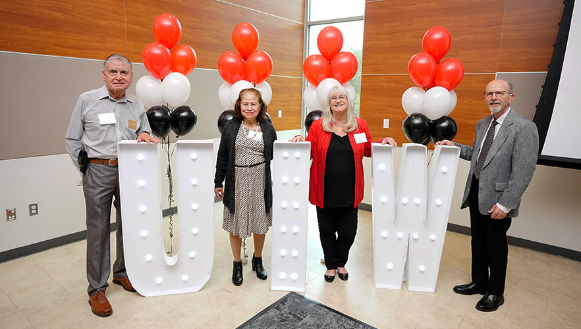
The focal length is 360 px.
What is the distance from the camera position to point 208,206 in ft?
8.68

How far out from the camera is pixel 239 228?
270 cm

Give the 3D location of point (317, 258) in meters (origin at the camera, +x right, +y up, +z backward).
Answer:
(0.25, -0.89, -3.37)

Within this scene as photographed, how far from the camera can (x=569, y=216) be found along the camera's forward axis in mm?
3541

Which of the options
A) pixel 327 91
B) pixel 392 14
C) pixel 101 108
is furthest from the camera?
pixel 392 14

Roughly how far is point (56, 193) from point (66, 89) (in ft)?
3.25

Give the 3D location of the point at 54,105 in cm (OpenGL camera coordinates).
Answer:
(-217, 54, -329)

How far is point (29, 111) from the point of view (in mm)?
3156

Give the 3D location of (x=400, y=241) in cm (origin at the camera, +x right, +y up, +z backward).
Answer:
(87, -60, -281)

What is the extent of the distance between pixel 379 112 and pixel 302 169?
7.88 feet

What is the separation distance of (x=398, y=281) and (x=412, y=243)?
1.07ft

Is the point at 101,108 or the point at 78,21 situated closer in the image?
the point at 101,108

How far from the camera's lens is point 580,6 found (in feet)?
9.89

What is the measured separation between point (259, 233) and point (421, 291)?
136cm

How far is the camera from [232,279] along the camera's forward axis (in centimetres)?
286

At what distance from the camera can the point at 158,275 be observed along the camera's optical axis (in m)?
2.66

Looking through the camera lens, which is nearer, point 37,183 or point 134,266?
point 134,266

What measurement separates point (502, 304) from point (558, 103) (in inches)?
71.5

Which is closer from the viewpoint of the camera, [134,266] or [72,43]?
[134,266]

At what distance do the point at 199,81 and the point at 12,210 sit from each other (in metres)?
2.41

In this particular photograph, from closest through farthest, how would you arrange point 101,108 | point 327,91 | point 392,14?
point 101,108 < point 327,91 < point 392,14

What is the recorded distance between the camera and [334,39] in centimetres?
330

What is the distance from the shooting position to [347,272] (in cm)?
299
